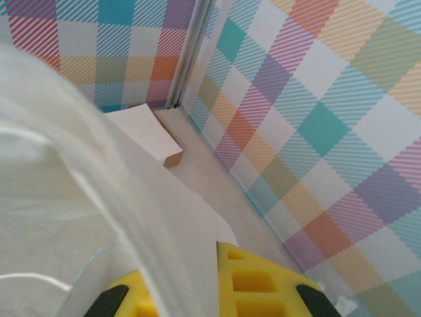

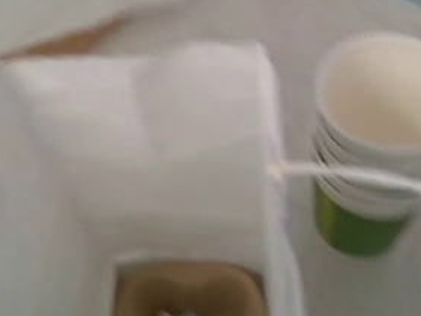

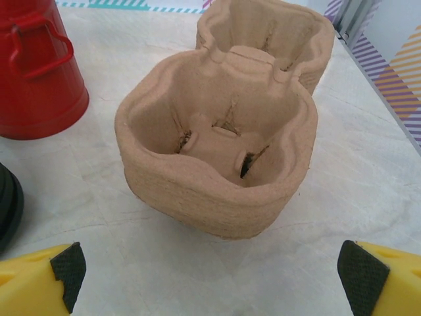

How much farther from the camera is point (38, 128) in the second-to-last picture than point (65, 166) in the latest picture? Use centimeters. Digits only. 6.7
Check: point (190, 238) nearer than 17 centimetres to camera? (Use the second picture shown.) No.
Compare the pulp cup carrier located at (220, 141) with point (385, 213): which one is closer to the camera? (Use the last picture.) pulp cup carrier located at (220, 141)
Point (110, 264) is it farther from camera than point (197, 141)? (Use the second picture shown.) Yes.
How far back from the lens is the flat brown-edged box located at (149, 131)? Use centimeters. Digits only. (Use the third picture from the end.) 71.0
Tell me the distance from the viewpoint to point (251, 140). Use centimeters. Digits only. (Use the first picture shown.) 72.3
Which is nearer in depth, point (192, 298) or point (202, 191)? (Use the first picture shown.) point (192, 298)
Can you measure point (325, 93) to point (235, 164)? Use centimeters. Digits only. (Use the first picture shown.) 34.5
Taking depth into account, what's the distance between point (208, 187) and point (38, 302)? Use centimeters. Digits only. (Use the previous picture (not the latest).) 10.8
